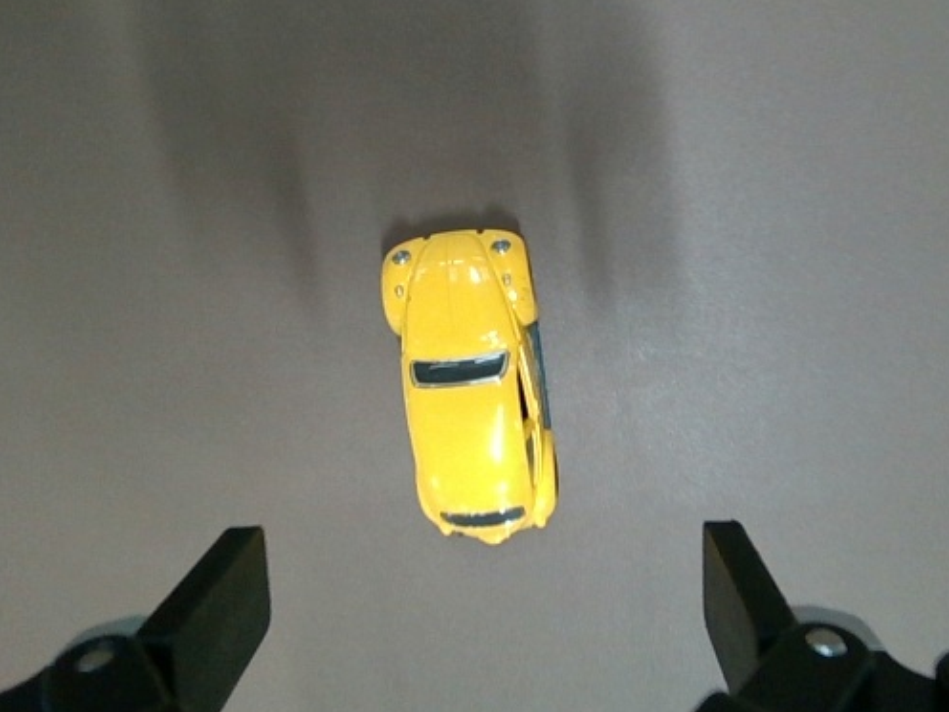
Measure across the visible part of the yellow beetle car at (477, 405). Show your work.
Physical size ≈ 9.6 cm
Edge pixels: (446, 226), (502, 542)
Size in the image = sqrt((502 - 446)^2 + (542 - 226)^2) = 321 px
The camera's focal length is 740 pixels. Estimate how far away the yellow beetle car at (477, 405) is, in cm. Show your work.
Depth = focal length * physical size / size in the image = 740 * 9.6 / 321 = 22.1 cm
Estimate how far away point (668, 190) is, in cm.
23.0
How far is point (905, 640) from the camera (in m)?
0.264
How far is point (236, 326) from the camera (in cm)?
24.3
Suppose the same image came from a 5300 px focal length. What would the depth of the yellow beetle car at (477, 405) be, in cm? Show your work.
Depth = focal length * physical size / size in the image = 5300 * 9.6 / 321 = 158.5 cm
